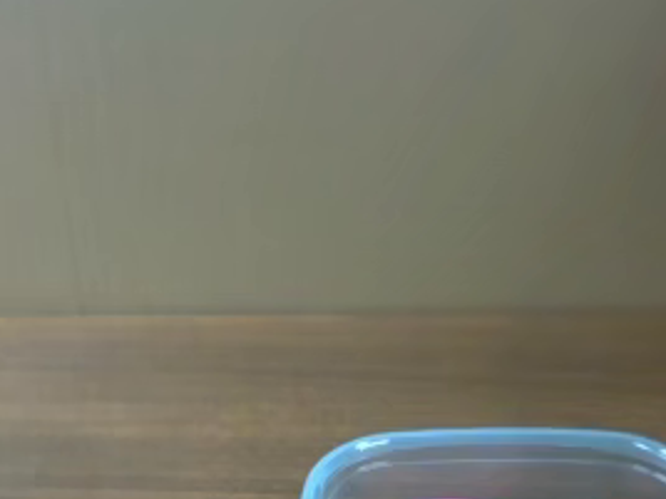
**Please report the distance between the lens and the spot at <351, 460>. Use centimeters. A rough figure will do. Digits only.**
32

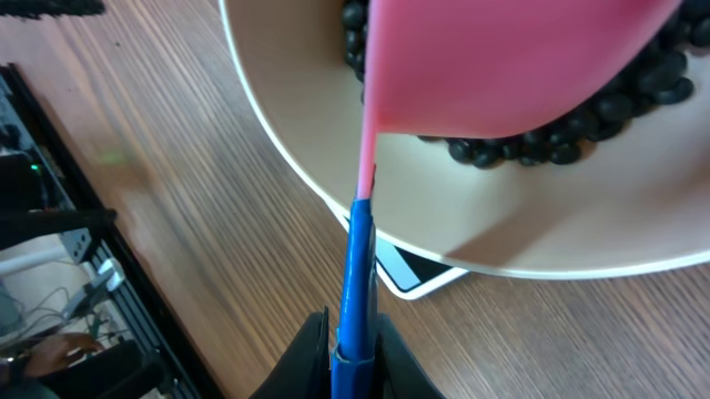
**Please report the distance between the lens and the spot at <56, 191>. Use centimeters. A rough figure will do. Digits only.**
38

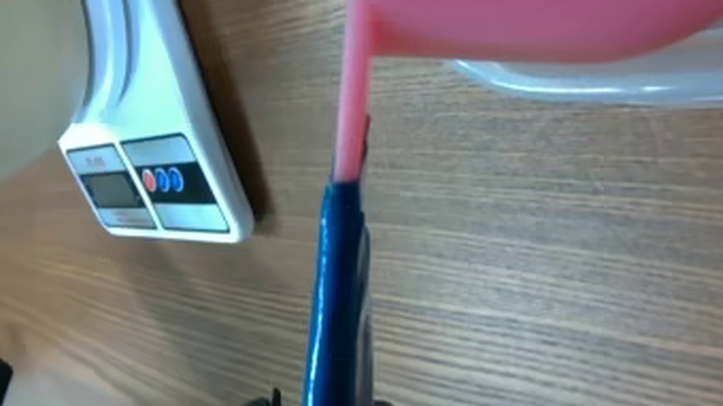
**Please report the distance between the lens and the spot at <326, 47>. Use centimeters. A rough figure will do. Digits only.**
27

